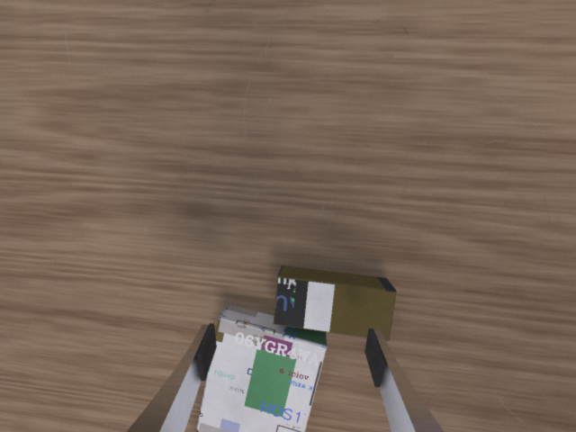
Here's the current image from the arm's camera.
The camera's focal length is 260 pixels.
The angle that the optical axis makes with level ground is 81 deg.
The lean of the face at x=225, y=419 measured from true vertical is 90 deg.
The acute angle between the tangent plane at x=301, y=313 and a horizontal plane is 0 deg.
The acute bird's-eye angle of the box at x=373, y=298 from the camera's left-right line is 5 deg.
